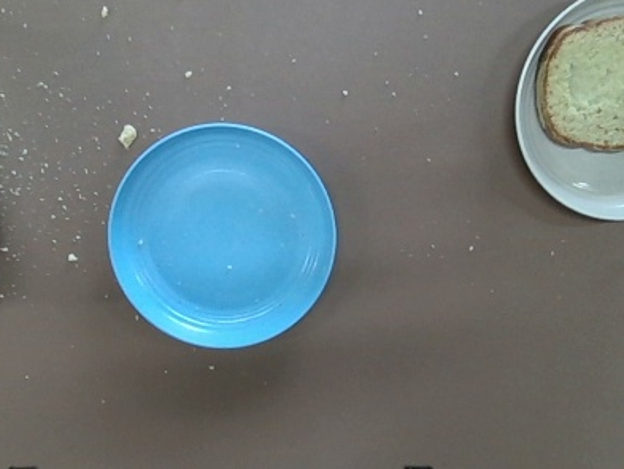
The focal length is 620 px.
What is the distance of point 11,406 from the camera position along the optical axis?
1.850 ft

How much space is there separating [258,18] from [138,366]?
0.333 m

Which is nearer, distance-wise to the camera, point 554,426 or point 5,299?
point 5,299

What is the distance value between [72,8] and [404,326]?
0.409 m

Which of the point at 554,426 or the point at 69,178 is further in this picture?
the point at 554,426

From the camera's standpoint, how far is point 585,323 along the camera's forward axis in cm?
59.9

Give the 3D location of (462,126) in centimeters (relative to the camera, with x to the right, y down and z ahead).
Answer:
(13.2, -9.5, 55.9)

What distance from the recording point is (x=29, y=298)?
549 mm

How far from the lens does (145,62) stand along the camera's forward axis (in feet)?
1.721

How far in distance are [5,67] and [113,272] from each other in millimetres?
202

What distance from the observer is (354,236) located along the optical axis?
1.858 feet

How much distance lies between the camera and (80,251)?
54.6 centimetres

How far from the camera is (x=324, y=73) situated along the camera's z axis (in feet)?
1.772

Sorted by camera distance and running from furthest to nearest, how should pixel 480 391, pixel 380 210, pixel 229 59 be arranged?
pixel 480 391, pixel 380 210, pixel 229 59

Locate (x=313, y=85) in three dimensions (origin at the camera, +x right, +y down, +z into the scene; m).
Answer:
(0.000, -0.130, 0.541)

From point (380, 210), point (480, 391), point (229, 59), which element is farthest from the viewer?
point (480, 391)

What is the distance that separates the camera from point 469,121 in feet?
1.832

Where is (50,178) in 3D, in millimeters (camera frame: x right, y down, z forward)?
(-235, -50, 533)

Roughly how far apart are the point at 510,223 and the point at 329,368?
0.214 meters

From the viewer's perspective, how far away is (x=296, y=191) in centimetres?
54.3

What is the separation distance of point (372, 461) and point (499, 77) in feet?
1.242

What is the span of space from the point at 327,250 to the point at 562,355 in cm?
25.4

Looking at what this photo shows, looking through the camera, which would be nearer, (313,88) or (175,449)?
(313,88)
